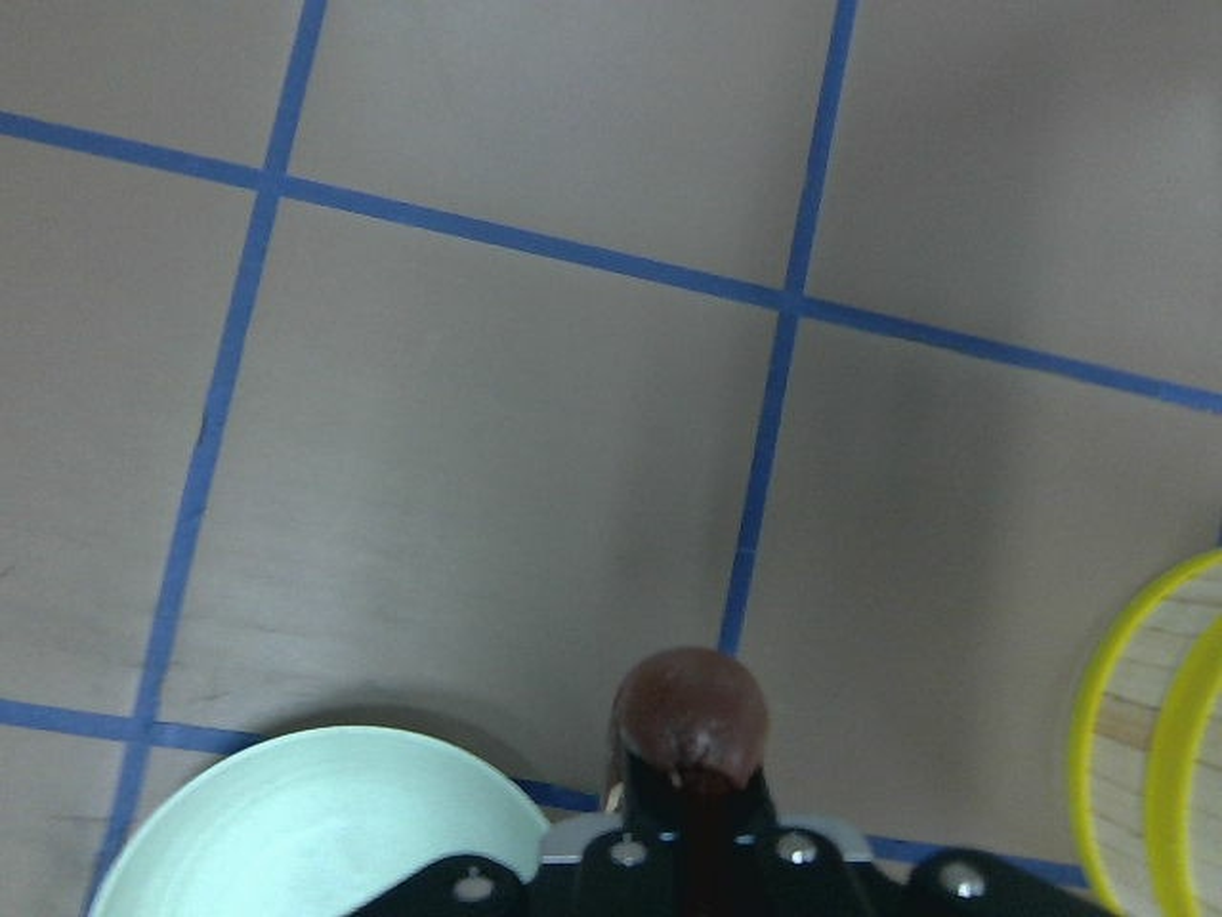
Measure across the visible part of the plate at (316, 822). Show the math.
Physical size: about 15.7 cm
Edges: (144, 821), (547, 821)
Apparent size = 547 - 144 = 403 px
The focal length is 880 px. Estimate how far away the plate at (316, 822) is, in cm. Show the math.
Distance = focal length * physical size / apparent size = 880 * 15.7 / 403 = 34.3 cm
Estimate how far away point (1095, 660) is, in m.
0.427
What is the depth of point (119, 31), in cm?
38.4
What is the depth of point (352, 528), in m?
0.386
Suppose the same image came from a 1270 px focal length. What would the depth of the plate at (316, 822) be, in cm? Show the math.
Distance = focal length * physical size / apparent size = 1270 * 15.7 / 403 = 49.5 cm
